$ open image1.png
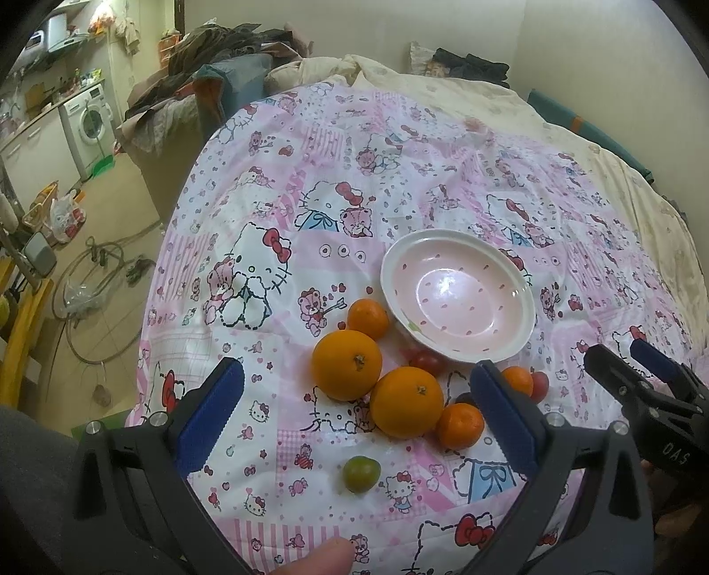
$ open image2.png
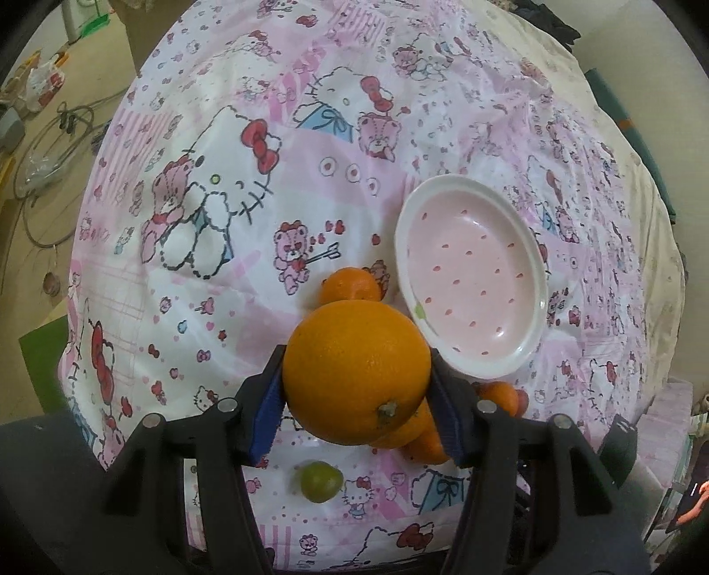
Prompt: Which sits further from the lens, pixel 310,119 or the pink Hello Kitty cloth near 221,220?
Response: pixel 310,119

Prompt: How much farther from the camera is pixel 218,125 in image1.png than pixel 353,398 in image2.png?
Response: 32.1 cm

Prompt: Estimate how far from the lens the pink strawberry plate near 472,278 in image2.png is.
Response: 26.1 cm

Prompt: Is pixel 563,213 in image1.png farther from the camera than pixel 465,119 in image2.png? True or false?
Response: true

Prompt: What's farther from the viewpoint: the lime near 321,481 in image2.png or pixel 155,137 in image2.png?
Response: pixel 155,137 in image2.png

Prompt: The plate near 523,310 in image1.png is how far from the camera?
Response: 29.4 cm

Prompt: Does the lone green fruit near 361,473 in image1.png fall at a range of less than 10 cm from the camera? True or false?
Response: false

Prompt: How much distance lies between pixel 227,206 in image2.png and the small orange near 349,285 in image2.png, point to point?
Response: 10.3 cm

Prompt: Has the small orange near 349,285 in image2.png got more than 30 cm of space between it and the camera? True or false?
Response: false

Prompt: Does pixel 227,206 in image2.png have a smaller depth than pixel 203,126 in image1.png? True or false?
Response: true

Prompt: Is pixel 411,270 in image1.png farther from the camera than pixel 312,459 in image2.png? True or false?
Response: true

